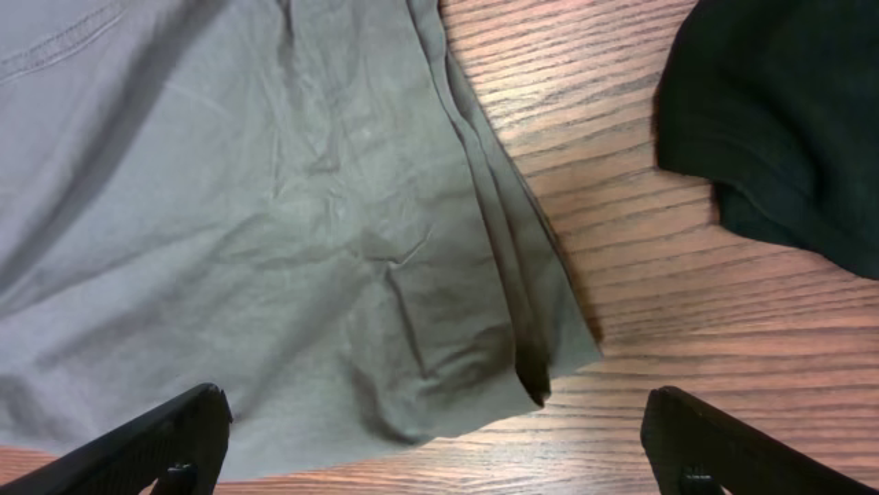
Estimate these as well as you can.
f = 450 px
Q: Determine whether the black garment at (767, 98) is positioned to the right of the gripper in the frame. Write 1 for yes and 0 for no.
A: 1
Q: How far does the arm still need to advance before the fingertips are even with the black garment?
A: Approx. 10.2 cm
